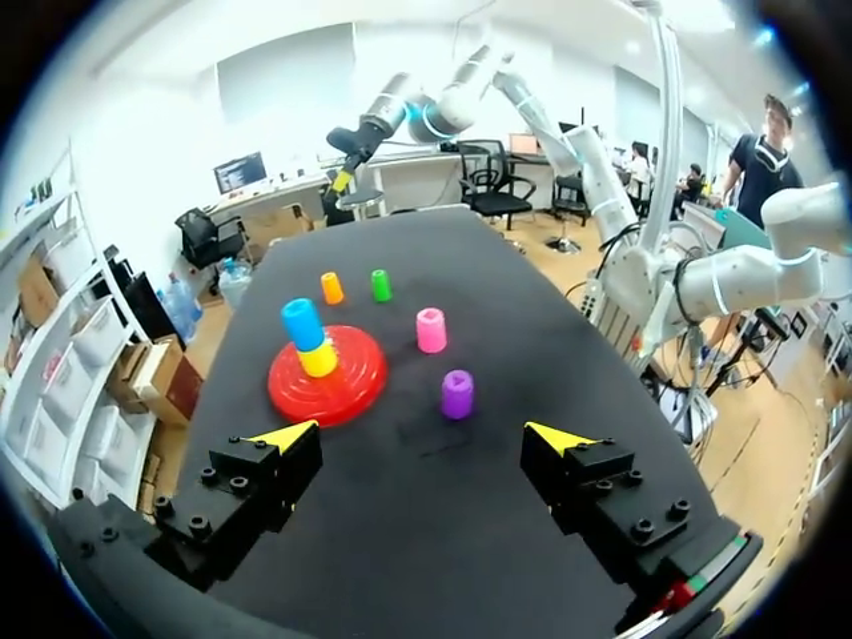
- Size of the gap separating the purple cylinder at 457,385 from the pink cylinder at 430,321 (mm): 91
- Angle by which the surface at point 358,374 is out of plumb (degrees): 87
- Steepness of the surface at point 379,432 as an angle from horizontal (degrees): 0
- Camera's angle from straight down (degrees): 52
